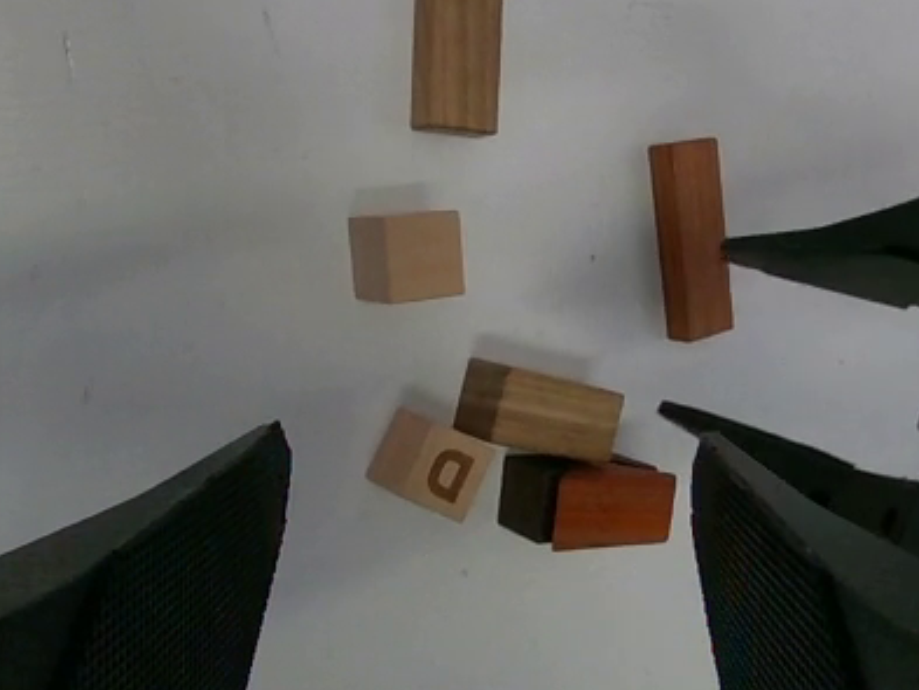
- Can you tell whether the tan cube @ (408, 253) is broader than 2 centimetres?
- yes
